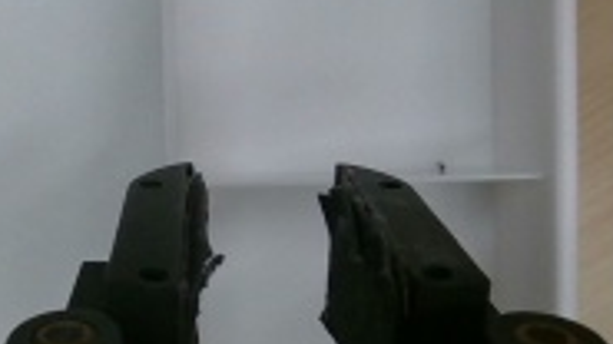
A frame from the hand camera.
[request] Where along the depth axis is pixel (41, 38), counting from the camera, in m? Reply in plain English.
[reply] It's 0.160 meters away.
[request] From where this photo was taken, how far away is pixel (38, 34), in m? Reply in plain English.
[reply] 0.159 meters from the camera.
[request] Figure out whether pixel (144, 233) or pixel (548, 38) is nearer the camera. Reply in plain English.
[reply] Pixel (144, 233) is closer.
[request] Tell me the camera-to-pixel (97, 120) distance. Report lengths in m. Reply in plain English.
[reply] It's roughly 0.162 meters from the lens.
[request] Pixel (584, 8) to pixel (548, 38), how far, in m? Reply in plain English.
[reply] They're about 0.032 meters apart.
